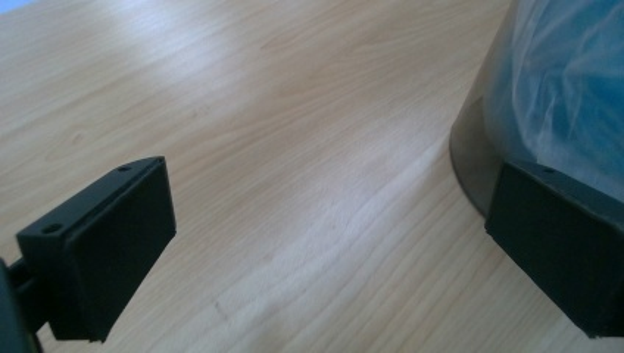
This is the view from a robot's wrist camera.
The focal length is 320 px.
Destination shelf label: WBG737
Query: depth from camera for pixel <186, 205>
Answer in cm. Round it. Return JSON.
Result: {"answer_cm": 20}
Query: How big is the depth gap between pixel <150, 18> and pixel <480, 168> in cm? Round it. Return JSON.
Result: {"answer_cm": 12}
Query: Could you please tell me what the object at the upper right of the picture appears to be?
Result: A container with a blue plastic liner
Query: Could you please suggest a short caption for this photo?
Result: Gripper above a wooden surface
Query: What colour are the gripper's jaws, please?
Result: Black
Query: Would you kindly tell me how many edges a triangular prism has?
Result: A triangular prism has nine edges.
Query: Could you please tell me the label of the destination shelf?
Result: WBG737
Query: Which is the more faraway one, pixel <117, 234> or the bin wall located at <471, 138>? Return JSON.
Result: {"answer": "bin wall located at <471, 138>"}
